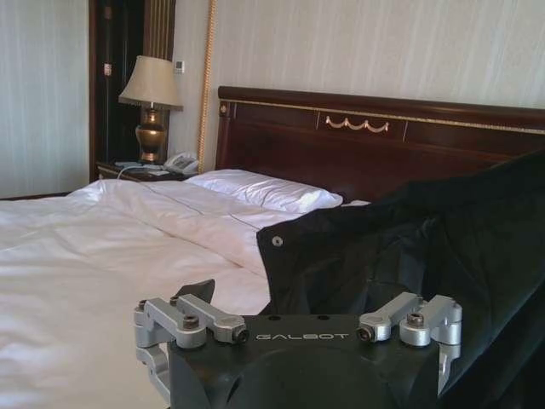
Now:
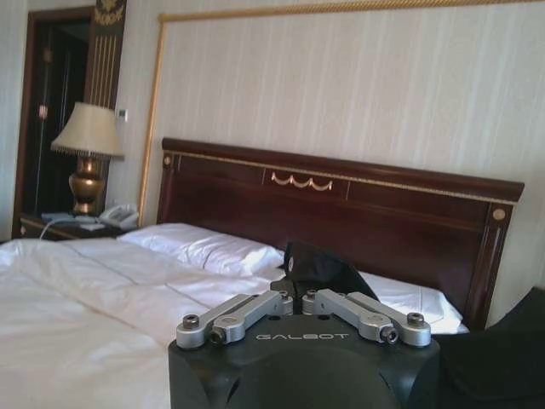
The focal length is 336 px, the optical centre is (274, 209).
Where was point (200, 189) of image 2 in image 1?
[255, 136]
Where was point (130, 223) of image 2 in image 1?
[191, 170]
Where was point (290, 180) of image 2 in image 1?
[345, 123]
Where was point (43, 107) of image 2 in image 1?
[107, 65]
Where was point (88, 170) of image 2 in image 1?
[152, 121]
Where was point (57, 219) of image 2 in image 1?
[128, 166]
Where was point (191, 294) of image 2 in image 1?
[253, 223]
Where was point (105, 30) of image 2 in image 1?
out of view
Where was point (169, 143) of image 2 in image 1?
[225, 92]
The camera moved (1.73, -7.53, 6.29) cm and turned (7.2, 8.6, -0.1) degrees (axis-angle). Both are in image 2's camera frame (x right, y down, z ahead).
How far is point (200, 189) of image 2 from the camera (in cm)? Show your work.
Same point in image 1: (255, 136)
Lens distortion: small
Corrected for the turn = (255, 136) rotated by (-7.2, -8.6, 0.1) degrees = (204, 178)
Parallax in y = 178 - 189 = -11 px
Pixels from centre = 178 - 209 = -31 px
Depth = (focal length * move down - pixels from centre * move ahead) / parallax = (336 * (-7.53) - (-31) * 6.29) / (-11) = (-2530.08 - (-194.99)) / (-11) = -2335.09 / (-11) = 212.3 cm
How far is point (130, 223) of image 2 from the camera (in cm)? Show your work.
Same point in image 1: (191, 170)
Lens distortion: small
Corrected for the turn = (191, 170) rotated by (-7.2, -8.6, 0.1) degrees = (136, 211)
Parallax in y = 211 - 223 = -12 px
Pixels from centre = 211 - 209 = 2 px
Depth = (focal length * move down - pixels from centre * move ahead) / parallax = (336 * (-7.53) - 2 * 6.29) / (-12) = (-2530.08 - 12.58) / (-12) = -2542.66 / (-12) = 211.9 cm
